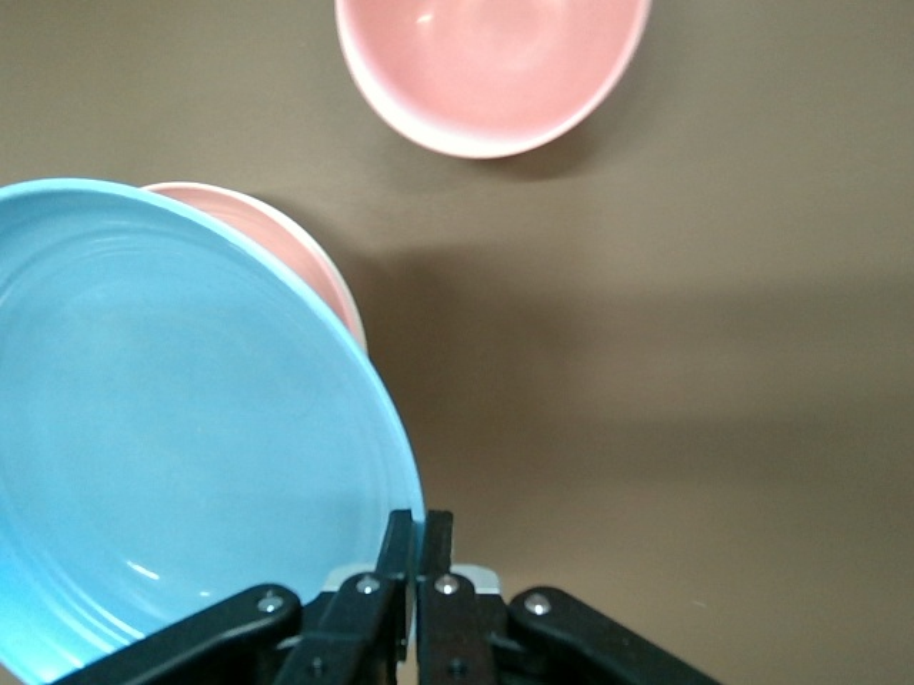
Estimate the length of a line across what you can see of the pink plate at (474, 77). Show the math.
True size ≈ 11.8 cm
Edge pixels: (353, 79), (617, 79)
Size in the image = 617 - 353 = 264 px
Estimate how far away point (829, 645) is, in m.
0.32
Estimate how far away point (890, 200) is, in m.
0.27
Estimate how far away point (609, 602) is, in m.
0.34
